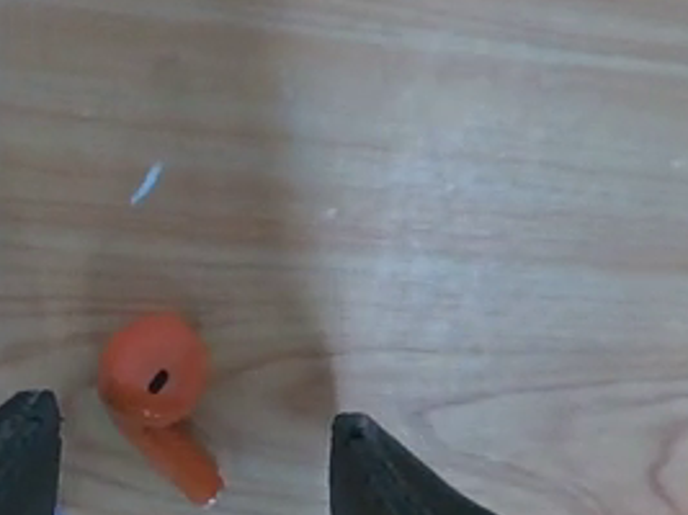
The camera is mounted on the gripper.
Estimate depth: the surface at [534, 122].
0.150 m
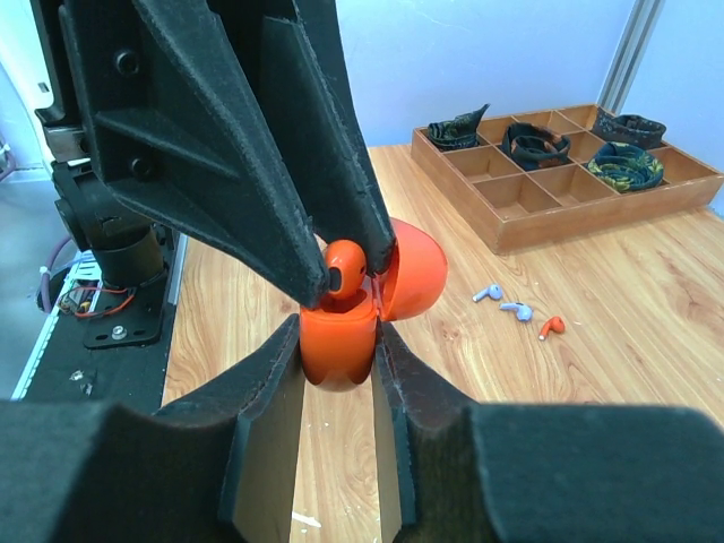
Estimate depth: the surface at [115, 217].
0.395 m
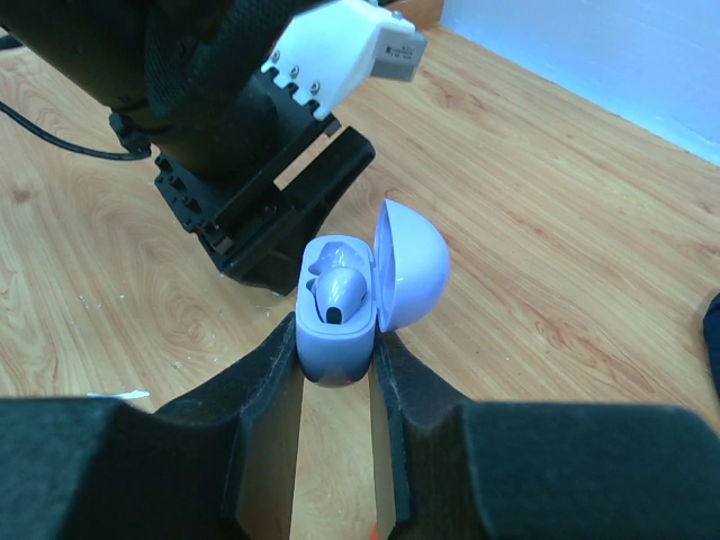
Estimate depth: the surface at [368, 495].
0.230 m
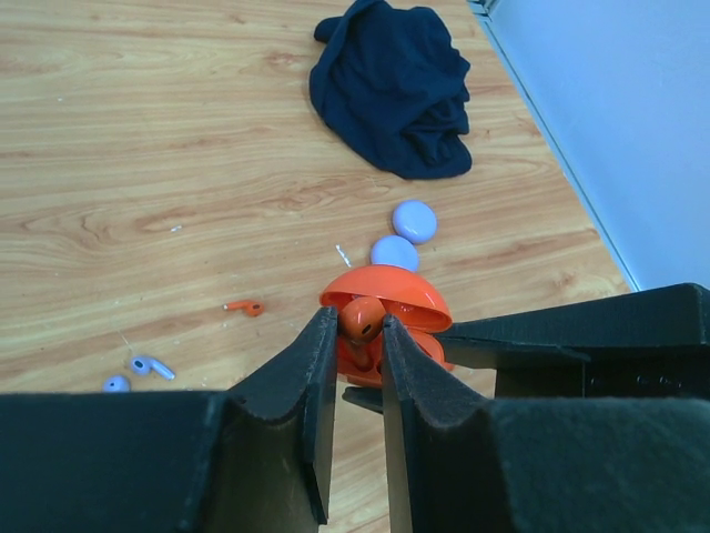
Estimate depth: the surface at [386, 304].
0.148 m
